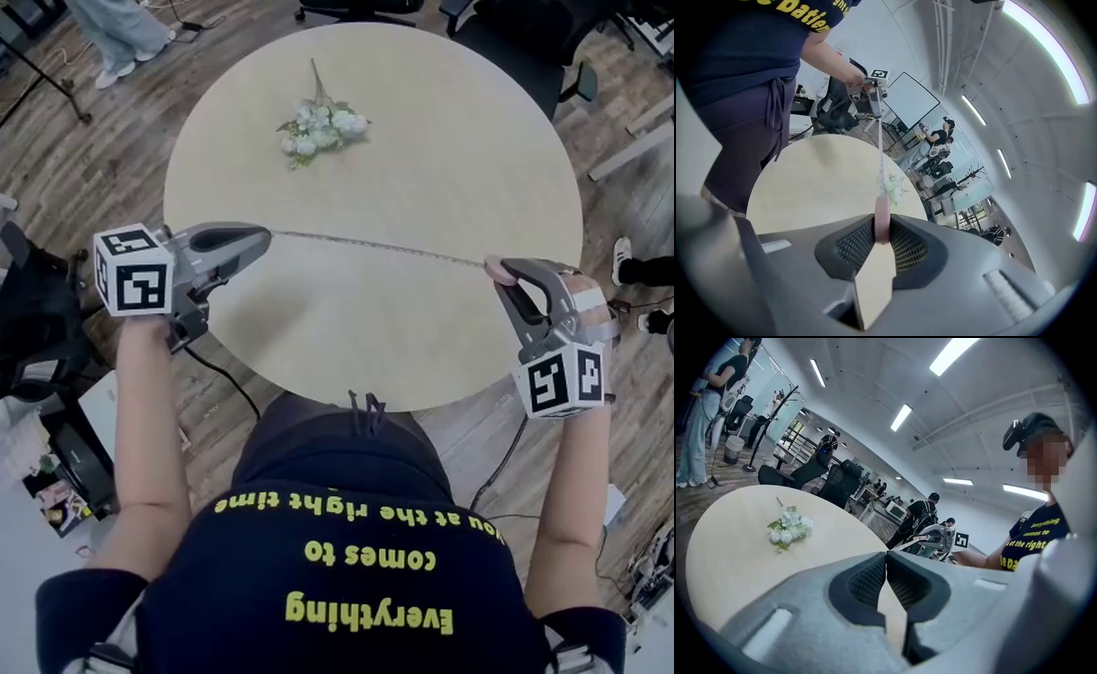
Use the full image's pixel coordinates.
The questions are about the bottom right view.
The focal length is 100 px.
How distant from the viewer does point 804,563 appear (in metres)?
0.25

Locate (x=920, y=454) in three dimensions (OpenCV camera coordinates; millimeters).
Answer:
(1559, -2162, 4034)

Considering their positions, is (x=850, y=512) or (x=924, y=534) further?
(x=850, y=512)

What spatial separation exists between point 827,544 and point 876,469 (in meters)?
4.54

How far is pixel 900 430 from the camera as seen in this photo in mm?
3418

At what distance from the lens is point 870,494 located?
4411 mm

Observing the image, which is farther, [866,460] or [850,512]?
[866,460]

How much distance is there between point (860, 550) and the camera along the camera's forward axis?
52.8 centimetres

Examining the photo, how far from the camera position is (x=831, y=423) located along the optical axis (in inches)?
118.49

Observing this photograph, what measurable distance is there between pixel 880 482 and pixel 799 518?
14.904ft

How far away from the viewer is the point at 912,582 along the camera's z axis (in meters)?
0.06

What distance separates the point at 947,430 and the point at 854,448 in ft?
12.25

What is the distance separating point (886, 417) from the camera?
3.19 meters

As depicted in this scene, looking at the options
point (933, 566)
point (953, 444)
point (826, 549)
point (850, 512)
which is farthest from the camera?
point (953, 444)

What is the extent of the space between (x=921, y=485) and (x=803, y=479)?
14.802 feet

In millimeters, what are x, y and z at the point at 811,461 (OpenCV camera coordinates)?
(-1163, -650, 1286)

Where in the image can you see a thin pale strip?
(906, 544)

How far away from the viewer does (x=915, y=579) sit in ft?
0.20
